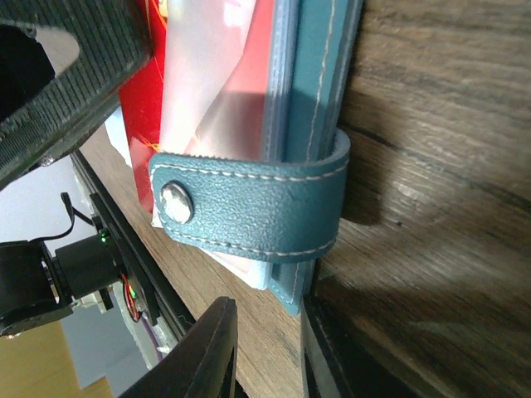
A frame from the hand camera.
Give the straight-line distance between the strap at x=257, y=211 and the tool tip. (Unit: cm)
roughly 4.7cm
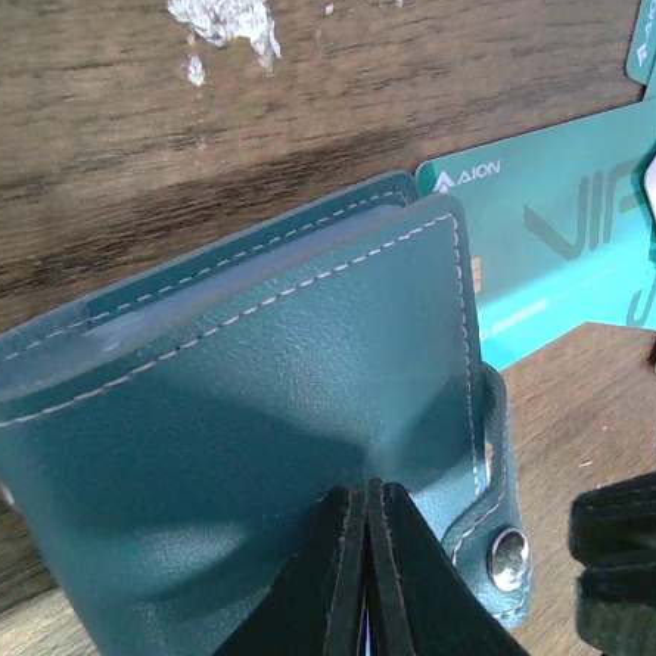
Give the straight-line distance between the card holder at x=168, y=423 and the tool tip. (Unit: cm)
roughly 4.0cm
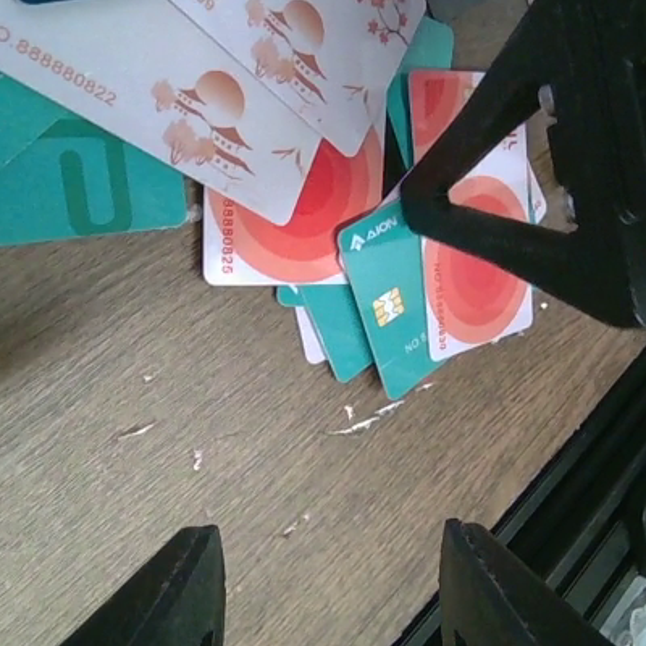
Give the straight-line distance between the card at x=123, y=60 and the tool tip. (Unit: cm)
roughly 10.7cm
